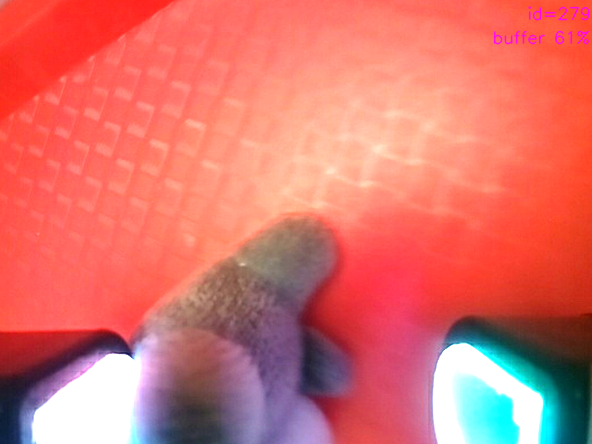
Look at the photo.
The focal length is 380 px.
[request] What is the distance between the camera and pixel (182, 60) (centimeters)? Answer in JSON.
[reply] {"answer_cm": 10.5}
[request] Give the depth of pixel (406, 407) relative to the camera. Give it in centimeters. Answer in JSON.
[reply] {"answer_cm": 9.7}
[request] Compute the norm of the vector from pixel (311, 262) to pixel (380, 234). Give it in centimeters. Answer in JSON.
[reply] {"answer_cm": 1.9}
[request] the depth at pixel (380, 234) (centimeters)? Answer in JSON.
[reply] {"answer_cm": 9.6}
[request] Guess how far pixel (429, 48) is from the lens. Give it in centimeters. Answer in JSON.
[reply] {"answer_cm": 9.1}
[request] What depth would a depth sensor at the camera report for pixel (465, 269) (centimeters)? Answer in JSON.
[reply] {"answer_cm": 9.2}
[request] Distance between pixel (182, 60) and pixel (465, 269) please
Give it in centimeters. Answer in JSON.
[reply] {"answer_cm": 9.4}
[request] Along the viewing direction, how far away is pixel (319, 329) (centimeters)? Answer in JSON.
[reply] {"answer_cm": 10.0}
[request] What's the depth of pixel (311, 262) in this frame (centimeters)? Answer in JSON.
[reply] {"answer_cm": 9.1}
